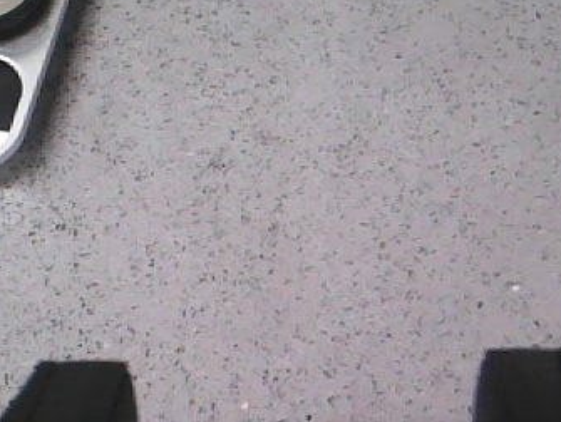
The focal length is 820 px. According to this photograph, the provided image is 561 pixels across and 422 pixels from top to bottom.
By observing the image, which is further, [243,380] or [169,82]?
[169,82]

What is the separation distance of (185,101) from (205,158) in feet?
0.095

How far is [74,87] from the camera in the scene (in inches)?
13.45

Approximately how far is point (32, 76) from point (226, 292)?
0.113m

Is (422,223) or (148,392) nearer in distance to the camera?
(148,392)

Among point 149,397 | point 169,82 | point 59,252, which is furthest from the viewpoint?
point 169,82

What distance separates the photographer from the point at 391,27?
35.9 centimetres

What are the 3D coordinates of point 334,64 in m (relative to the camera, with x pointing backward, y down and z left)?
(-0.349, -0.062, -0.023)

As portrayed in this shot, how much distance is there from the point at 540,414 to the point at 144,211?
0.236 m

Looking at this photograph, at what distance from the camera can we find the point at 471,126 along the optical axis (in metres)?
0.336

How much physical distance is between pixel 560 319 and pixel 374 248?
0.232 feet

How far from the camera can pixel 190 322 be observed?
295mm

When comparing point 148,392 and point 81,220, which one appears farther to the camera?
point 81,220

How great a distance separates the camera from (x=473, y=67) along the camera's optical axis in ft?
1.145

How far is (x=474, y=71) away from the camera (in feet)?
1.144

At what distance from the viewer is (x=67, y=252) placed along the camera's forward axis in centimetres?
30.7

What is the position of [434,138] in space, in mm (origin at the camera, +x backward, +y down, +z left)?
(-333, -30, -62)

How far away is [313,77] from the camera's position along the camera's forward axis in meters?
0.346

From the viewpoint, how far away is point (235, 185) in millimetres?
321

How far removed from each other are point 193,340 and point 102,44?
0.139 meters

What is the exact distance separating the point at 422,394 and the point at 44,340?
0.133 m

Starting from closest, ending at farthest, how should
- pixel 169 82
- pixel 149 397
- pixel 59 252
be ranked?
1. pixel 149 397
2. pixel 59 252
3. pixel 169 82

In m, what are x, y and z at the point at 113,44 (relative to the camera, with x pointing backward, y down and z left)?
(-0.352, -0.071, 0.072)
